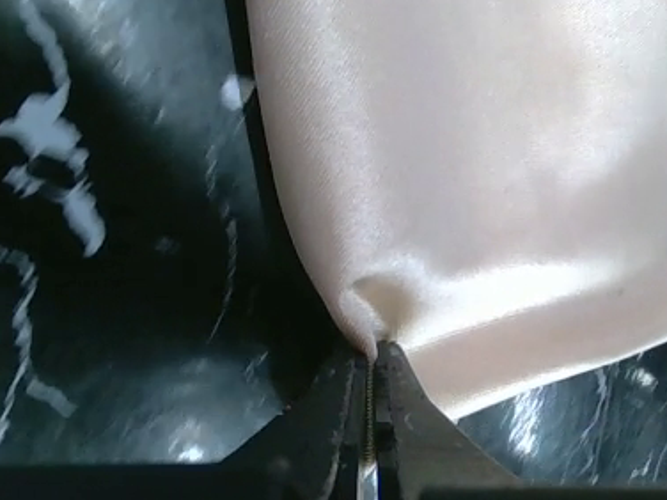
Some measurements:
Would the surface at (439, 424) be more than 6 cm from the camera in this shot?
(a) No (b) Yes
(b) Yes
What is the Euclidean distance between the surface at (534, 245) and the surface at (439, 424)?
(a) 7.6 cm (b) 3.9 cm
(a) 7.6 cm
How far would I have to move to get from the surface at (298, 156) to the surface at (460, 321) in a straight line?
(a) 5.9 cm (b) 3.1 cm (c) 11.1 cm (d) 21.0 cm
(a) 5.9 cm
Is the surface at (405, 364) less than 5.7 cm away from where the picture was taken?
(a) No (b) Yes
(a) No
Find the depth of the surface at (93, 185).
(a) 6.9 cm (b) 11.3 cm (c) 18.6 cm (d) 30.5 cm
(b) 11.3 cm
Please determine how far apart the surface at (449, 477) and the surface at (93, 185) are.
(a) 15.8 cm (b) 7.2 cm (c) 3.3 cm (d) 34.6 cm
(b) 7.2 cm
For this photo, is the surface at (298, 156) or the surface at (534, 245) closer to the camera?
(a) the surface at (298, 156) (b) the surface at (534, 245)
(a) the surface at (298, 156)
